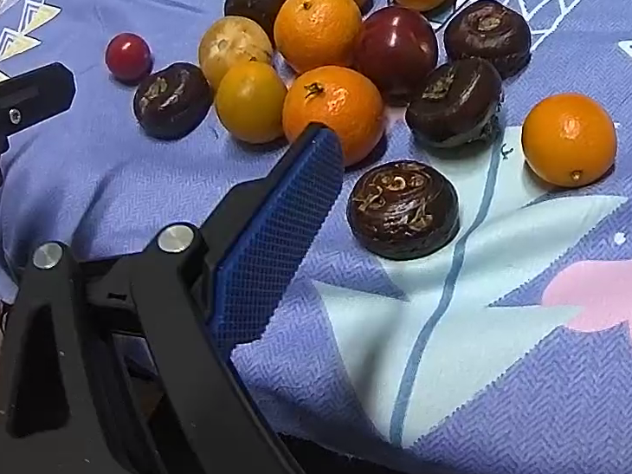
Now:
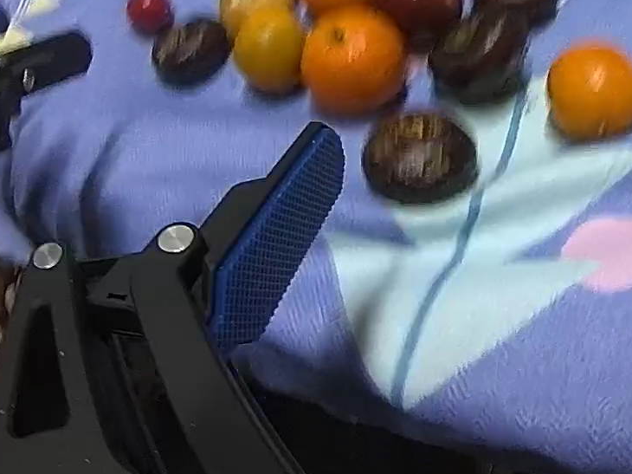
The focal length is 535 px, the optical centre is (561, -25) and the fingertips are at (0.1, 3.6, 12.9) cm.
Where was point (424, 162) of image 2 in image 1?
[408, 211]
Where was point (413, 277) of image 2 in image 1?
[403, 326]
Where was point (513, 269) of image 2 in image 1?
[498, 315]
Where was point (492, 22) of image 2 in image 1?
[467, 71]
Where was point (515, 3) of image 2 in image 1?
[489, 51]
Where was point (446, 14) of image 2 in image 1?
[422, 64]
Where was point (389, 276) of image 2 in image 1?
[380, 325]
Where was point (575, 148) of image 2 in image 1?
[552, 196]
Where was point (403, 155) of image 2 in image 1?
[387, 205]
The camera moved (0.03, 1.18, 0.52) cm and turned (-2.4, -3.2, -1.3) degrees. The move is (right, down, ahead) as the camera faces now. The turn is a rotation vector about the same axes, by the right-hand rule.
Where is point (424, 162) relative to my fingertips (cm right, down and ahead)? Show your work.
Same point in image 1: (408, 211)
Lens distortion: too large to triangulate
Estimated depth ~ 16.0 cm
Right of the camera ~ -4.4 cm
Down from the camera ~ 6.0 cm
From the fingertips = (right, down, depth) - fingertips = (-4.4, 6.0, 16.0) - (0.1, 3.6, 12.9) = (-4.5, 2.4, 3.1) cm
Would closing now pinch that exact spot? no
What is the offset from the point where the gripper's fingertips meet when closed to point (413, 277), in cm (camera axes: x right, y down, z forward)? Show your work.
Same point in image 1: (403, 326)
Lens distortion: too large to triangulate
Estimated depth ~ 13.9 cm
Right of the camera ~ -4.5 cm
Down from the camera ~ 9.2 cm
From the fingertips = (right, down, depth) - fingertips = (-4.5, 9.2, 13.9) - (0.1, 3.6, 12.9) = (-4.6, 5.6, 1.0) cm
Would closing now pinch that exact spot? no
